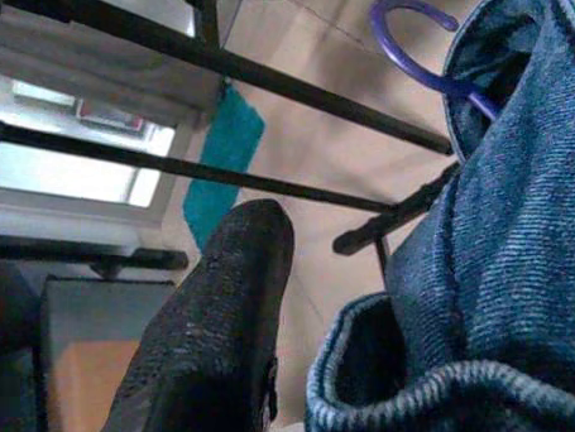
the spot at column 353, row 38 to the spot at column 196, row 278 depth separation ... 999 millimeters
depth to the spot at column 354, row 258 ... 1003 millimeters
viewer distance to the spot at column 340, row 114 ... 728 millimeters
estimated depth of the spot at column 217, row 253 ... 77 millimeters
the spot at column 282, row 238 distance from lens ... 87 millimeters
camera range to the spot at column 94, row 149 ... 665 millimeters
